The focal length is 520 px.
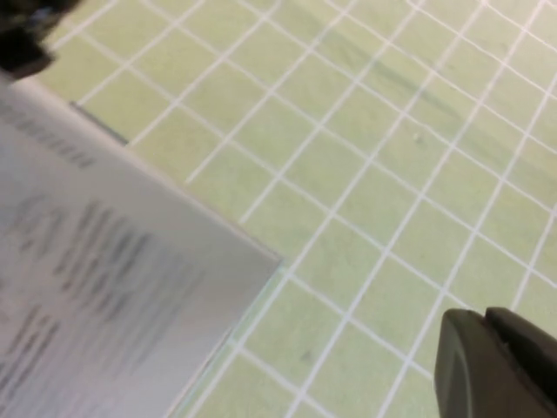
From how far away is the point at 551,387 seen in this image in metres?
0.083

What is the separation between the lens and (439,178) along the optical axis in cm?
33.9

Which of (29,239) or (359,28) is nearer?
(29,239)

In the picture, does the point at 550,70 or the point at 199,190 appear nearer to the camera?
the point at 199,190

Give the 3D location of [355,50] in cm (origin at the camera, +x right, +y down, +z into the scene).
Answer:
(5.7, -11.9, 37.7)

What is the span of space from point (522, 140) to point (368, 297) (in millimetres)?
175

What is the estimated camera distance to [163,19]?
35.1 cm

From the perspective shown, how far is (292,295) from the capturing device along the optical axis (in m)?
0.281

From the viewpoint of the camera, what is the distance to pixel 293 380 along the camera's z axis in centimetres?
26.2

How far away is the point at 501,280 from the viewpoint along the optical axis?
313 millimetres

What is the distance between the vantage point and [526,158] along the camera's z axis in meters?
0.363

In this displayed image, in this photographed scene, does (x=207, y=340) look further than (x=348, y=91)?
No

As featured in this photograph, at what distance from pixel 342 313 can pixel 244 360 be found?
0.059m

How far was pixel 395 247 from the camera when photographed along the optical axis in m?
0.308

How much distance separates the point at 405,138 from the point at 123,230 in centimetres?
19.1

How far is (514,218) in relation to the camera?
0.337 meters

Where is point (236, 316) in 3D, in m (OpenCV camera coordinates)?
(-0.020, 0.051, 0.268)

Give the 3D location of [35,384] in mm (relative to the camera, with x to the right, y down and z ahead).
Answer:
(-105, 74, 232)

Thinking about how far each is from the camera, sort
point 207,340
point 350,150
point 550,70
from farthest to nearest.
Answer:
point 550,70 → point 350,150 → point 207,340

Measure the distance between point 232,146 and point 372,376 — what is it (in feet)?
0.502

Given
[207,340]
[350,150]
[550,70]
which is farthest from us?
[550,70]

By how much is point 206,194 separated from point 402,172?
126 millimetres

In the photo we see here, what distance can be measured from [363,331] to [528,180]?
166 millimetres
